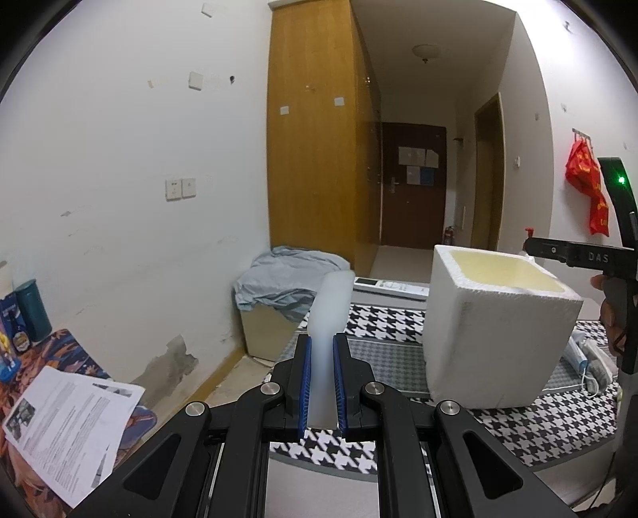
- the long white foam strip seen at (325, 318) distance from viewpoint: 13.2 centimetres.
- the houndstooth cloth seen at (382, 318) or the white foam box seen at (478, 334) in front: The white foam box.
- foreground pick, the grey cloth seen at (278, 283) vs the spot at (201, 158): The spot at (201, 158).
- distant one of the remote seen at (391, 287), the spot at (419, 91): The spot at (419, 91).
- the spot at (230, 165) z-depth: 114.8 centimetres.
